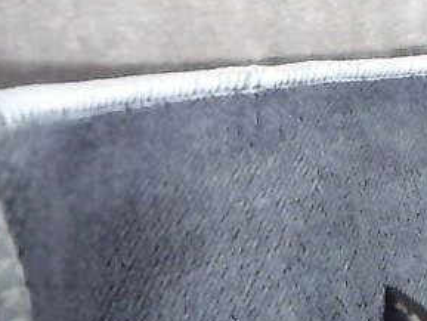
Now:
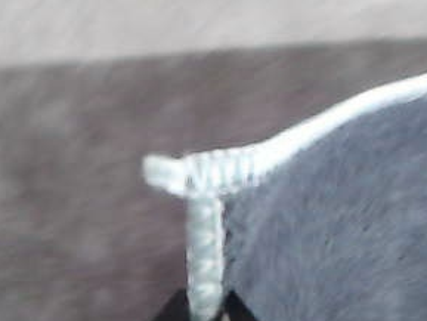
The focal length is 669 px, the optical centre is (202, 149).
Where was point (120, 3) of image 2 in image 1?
out of view
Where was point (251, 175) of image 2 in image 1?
moved
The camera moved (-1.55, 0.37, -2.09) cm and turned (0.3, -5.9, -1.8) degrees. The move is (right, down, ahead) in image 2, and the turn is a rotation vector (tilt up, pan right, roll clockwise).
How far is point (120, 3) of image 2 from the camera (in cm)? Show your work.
Same point in image 1: out of view, so can't triangulate
Depth ≈ 17.1 cm
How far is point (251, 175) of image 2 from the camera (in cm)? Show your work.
Same point in image 1: it moved, so can't triangulate
Depth ≈ 11.5 cm
